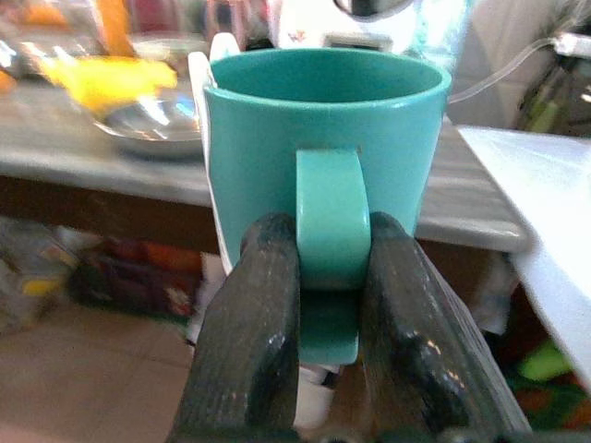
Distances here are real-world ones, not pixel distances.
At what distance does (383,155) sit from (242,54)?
3.24 inches

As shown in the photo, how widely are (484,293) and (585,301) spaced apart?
0.241ft

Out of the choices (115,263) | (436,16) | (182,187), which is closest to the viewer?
(182,187)

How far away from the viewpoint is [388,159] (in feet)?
0.317

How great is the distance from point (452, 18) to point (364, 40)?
189mm

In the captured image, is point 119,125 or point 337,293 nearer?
point 337,293

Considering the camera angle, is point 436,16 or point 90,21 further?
point 90,21

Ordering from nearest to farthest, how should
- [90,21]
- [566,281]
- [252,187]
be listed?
[252,187] < [566,281] < [90,21]

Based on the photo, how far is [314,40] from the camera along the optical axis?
0.670 m

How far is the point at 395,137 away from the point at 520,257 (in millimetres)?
258

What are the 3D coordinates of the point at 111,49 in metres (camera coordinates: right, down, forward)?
(-0.341, -0.313, 0.704)

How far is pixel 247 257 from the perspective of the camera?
0.072 metres

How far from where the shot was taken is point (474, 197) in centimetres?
37.1

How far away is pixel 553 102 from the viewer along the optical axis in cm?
68.9

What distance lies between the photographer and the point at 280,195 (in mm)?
100

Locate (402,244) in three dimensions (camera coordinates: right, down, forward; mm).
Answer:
(21, 5, 73)

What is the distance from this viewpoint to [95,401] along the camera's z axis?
2.921ft

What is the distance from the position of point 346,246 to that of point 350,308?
0.018 m

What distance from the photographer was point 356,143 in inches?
3.53

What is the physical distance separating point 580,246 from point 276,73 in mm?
300

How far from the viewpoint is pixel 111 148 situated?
1.223 feet

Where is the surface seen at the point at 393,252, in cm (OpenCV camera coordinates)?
(1.9, 0.7, 7.1)

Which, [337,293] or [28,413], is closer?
[337,293]
